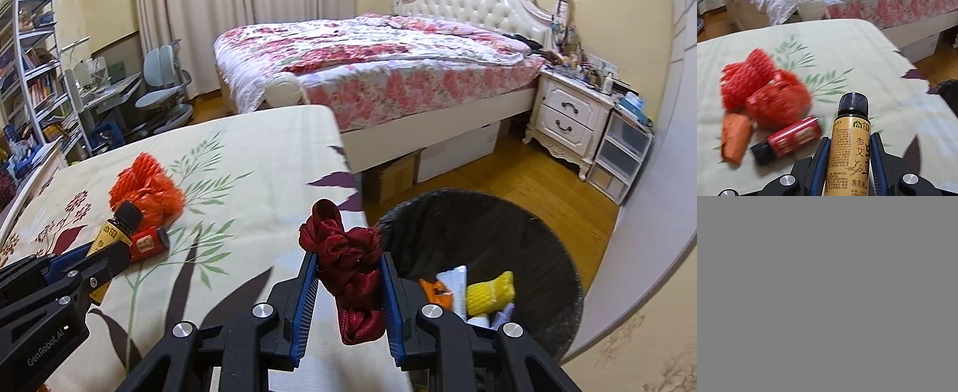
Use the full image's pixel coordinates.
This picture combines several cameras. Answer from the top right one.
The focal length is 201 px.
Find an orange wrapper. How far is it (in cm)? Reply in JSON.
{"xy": [735, 140], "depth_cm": 16.7}
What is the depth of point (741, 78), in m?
0.193
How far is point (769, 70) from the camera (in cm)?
21.7
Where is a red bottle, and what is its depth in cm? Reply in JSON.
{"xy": [788, 139], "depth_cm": 16.9}
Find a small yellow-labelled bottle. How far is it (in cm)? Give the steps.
Position in the image: (848, 160)
Edges: (829, 150), (870, 151)
Apparent size = √((870 - 829)² + (151 - 150)²) = 41 px
Physical size ≈ 2.2 cm
Distance from the camera = focal length × physical size / apparent size = 201 × 2.2 / 41 = 10.8 cm
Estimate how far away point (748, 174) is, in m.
0.157
